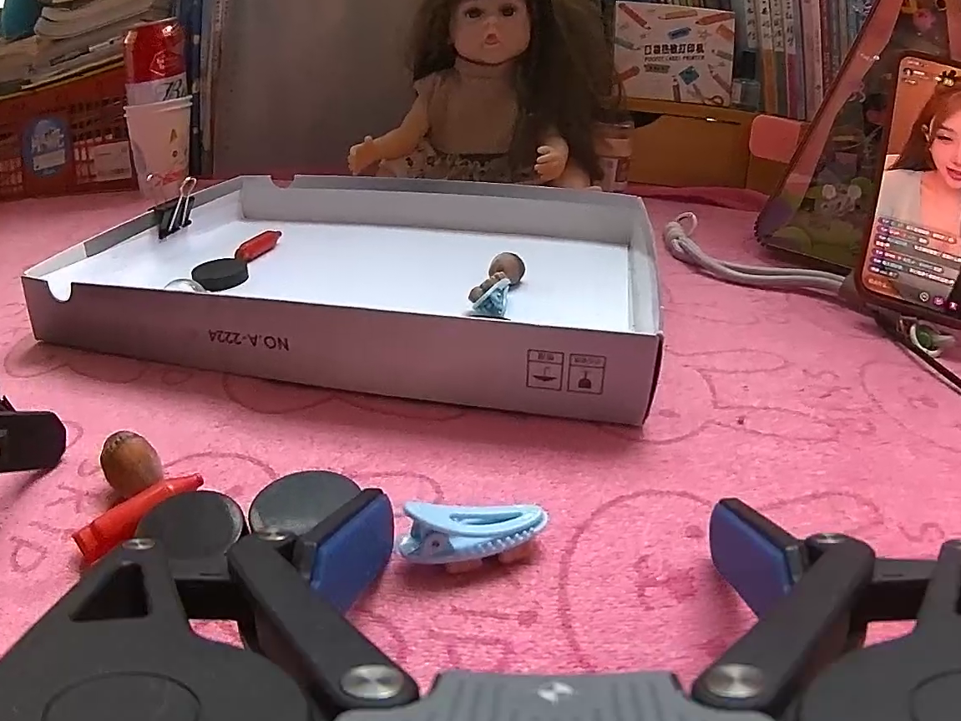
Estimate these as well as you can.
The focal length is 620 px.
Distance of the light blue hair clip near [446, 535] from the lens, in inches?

6 inches

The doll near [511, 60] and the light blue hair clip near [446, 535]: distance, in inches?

17 inches

